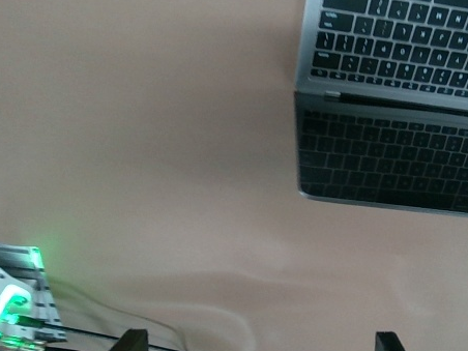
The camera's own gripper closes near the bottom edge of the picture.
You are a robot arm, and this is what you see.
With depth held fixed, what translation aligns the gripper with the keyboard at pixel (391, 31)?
right: 109 millimeters, up: 192 millimeters
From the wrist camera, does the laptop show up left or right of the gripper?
right
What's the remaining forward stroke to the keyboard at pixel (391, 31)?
around 234 millimeters
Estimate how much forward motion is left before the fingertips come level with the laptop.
around 244 millimeters
